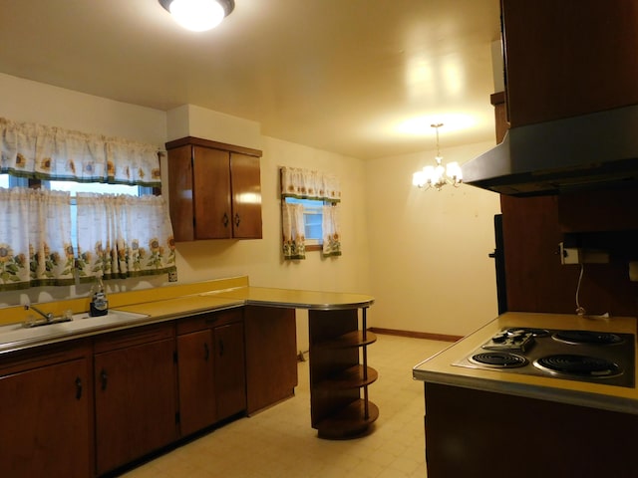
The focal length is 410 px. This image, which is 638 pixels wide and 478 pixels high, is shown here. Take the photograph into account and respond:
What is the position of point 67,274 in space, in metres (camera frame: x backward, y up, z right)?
(-2.71, -0.23, -1.65)

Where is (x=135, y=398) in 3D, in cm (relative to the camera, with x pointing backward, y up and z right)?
(-251, -97, -112)

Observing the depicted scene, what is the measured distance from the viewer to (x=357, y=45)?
2.40m

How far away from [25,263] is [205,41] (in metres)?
1.71

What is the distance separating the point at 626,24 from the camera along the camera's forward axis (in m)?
1.28

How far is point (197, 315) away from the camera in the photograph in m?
2.86

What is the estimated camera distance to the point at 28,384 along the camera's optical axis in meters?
2.07

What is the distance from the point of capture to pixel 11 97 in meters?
2.61

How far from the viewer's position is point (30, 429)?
6.79ft

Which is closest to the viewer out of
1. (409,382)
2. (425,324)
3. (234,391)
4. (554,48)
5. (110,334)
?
(554,48)

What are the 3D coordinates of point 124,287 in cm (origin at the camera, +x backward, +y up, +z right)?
(-311, -36, -146)

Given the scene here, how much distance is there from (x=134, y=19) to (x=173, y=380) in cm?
212

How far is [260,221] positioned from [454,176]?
1.95m

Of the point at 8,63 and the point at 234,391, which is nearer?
the point at 8,63

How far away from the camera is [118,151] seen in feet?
9.96

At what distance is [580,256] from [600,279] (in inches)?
9.2

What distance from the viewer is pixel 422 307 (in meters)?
5.51

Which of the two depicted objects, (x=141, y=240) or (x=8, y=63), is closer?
(x=8, y=63)

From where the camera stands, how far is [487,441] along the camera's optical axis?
1.35 m

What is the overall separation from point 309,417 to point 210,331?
39.7 inches

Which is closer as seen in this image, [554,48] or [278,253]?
[554,48]

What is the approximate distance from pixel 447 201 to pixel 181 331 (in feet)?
12.3

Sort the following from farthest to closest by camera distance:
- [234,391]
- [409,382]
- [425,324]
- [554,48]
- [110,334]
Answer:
[425,324] > [409,382] > [234,391] > [110,334] > [554,48]
